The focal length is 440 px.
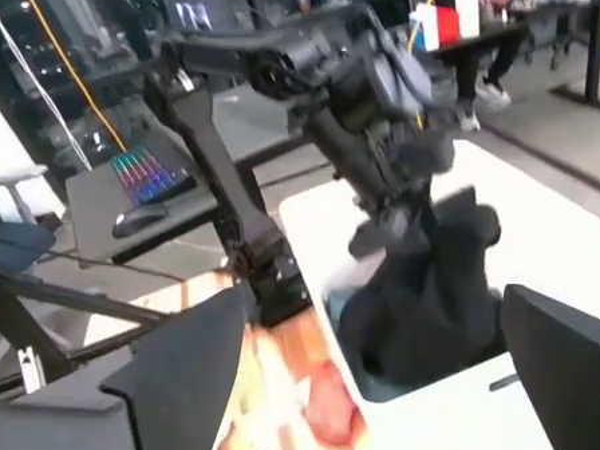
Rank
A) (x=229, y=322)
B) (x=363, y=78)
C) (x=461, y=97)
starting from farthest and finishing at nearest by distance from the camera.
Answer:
(x=461, y=97)
(x=363, y=78)
(x=229, y=322)

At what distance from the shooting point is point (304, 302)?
2.447 ft

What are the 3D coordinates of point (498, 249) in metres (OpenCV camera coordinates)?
(0.293, 0.036, 0.612)

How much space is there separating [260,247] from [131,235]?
490 millimetres

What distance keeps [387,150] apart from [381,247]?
0.310 ft

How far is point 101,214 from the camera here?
1.190 m

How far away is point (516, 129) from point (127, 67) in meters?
2.847

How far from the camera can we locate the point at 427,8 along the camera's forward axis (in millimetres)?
2139

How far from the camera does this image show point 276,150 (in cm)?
109.7

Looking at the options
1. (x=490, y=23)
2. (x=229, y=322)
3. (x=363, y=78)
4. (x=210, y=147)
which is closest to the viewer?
(x=229, y=322)

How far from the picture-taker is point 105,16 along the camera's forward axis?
3.104 meters

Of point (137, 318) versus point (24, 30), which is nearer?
point (137, 318)

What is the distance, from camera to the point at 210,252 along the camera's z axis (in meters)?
1.001

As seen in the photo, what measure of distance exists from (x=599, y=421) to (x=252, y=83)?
41.0 cm

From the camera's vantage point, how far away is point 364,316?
0.520 meters

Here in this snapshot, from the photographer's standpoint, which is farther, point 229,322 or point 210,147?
point 210,147

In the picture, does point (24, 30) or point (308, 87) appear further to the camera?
point (24, 30)

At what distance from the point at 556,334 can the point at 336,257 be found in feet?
1.849

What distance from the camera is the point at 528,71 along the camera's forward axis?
12.058 feet

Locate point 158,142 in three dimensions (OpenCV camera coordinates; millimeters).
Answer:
(-483, -284, 1532)

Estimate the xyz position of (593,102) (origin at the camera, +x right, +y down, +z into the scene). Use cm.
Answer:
(214.6, -89.8, 296.3)

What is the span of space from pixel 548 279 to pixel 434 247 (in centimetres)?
19.0

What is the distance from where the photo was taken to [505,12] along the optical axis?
2.350 m
